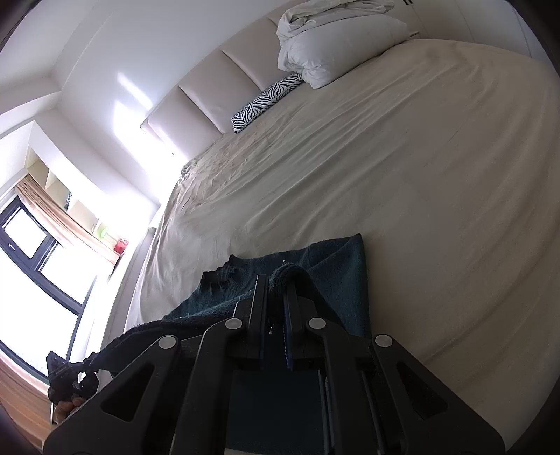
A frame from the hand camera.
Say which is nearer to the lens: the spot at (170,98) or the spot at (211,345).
The spot at (211,345).
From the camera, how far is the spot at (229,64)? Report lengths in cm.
121.6 centimeters.
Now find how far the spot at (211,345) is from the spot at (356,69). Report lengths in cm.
99.5 centimeters.
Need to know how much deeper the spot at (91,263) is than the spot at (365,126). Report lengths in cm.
135.9 centimeters.
